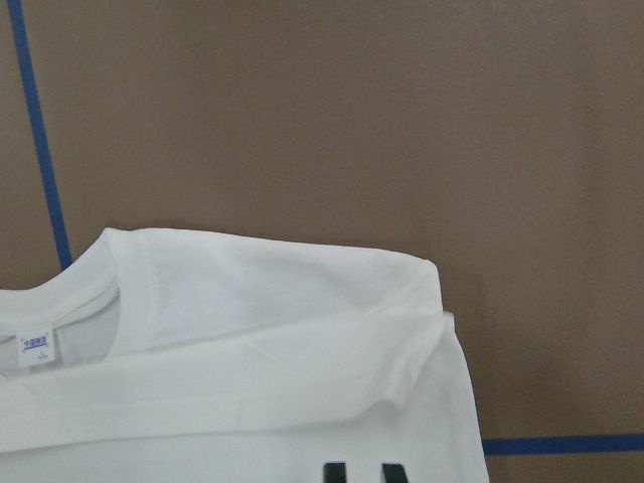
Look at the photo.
Operator: Pixel (x=495, y=30): less than 0.14 m from camera? Reply YES or NO.
Robot: NO
Operator: Find the depth of pixel (x=413, y=114).
Robot: 0.250 m
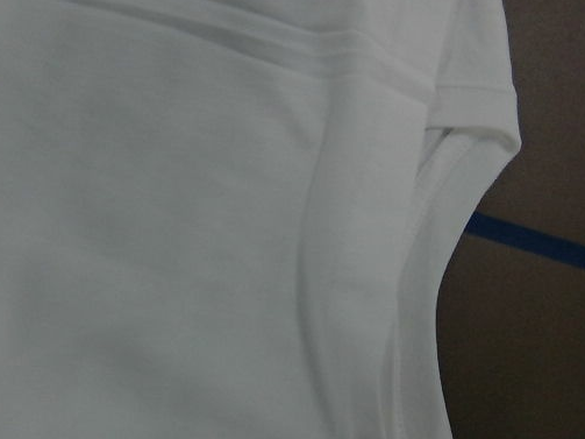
Operator: Pixel (x=366, y=438): less than 0.14 m from camera? Reply YES or NO.
Robot: NO
Operator: Find the depth of pixel (x=389, y=61).
Robot: 0.246 m
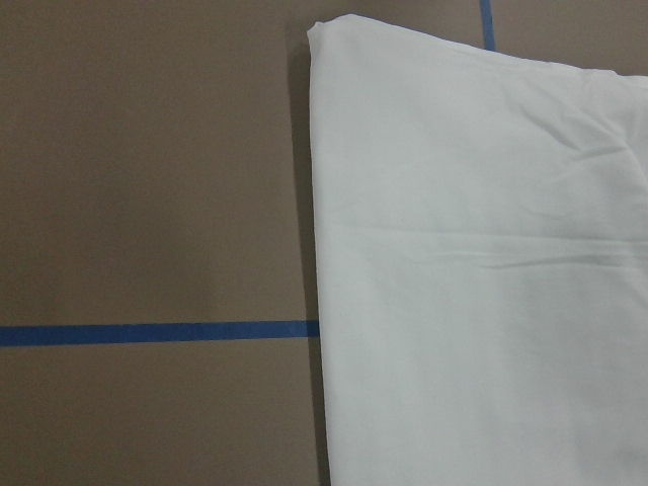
Operator: Pixel (x=454, y=463): less than 0.5 m from camera? Reply YES or NO.
Robot: YES
Operator: Find the depth of pixel (x=279, y=237).
Robot: 0.282 m
